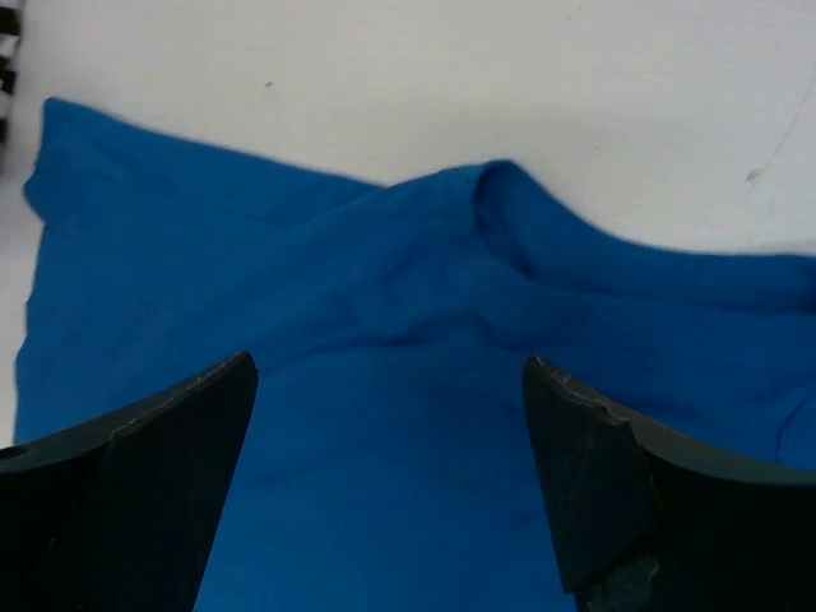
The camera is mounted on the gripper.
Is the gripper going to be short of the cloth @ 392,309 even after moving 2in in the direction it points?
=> yes
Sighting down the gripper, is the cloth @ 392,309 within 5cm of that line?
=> no
